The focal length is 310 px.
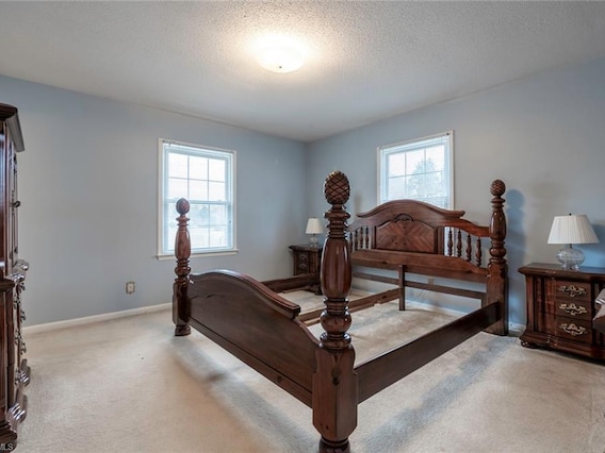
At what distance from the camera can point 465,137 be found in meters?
3.42

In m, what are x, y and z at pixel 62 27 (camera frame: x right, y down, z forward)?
(-1.70, -1.42, 2.21)

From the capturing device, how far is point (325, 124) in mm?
4459

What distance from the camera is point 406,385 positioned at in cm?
203

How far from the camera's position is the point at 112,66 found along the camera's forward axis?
9.08 feet

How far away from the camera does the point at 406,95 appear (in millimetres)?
3385

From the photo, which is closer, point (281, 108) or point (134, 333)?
point (134, 333)

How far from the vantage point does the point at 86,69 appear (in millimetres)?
2824

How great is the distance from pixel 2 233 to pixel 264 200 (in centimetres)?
356

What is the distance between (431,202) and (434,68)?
157cm

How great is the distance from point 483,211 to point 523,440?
7.78ft

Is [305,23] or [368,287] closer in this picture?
[305,23]

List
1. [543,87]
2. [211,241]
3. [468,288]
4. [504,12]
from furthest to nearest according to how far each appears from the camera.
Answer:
1. [211,241]
2. [468,288]
3. [543,87]
4. [504,12]

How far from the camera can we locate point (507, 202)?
123 inches

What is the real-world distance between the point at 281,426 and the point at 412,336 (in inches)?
65.3

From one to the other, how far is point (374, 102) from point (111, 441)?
373cm

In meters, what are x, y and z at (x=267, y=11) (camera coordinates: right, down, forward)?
(-0.22, -1.41, 2.01)

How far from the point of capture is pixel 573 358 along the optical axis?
236cm

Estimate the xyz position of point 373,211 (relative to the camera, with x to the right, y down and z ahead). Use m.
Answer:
(0.95, -0.21, 4.08)

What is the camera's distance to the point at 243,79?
299 cm

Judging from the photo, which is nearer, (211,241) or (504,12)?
(504,12)

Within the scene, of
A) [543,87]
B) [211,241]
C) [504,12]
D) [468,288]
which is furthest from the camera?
[211,241]

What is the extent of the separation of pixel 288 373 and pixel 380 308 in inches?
94.2
